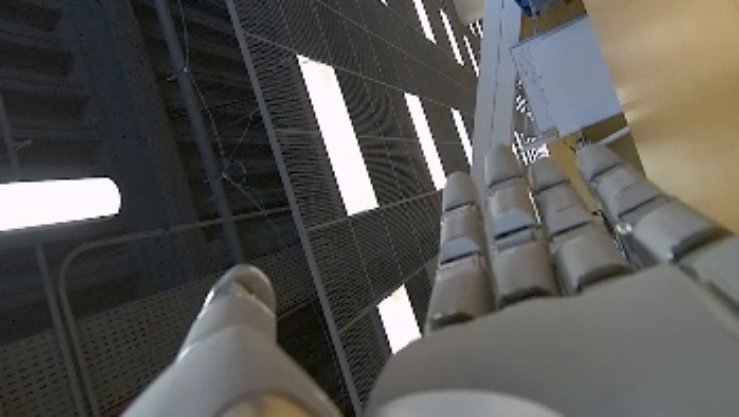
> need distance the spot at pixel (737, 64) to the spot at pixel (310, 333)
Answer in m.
The distance is about 3.101 m.
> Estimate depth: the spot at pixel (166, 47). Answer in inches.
The spot at pixel (166, 47) sits about 140.3 in away.
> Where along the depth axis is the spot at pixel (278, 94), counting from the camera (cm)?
The depth is 327.7 cm.
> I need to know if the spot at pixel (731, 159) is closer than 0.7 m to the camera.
yes
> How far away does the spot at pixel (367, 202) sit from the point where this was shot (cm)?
About 390.8 cm from the camera.
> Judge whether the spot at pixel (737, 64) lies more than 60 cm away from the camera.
no
